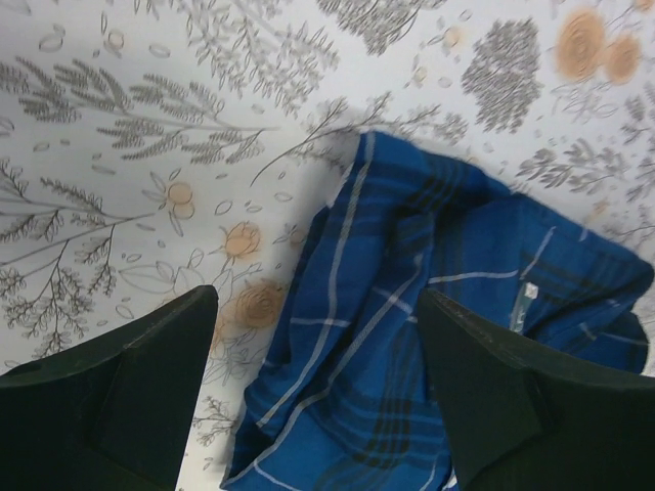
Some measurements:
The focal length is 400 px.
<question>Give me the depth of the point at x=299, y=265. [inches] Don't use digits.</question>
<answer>nine inches</answer>
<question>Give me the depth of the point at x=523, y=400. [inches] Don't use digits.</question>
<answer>three inches</answer>
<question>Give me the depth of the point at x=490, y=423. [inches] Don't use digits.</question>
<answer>three inches</answer>
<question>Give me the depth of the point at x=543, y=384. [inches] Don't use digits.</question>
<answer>three inches</answer>
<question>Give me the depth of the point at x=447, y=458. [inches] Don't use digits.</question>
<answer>nine inches</answer>
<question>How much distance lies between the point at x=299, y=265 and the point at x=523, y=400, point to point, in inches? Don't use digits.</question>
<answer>six inches</answer>
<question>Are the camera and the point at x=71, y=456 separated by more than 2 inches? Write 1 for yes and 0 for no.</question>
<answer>1</answer>
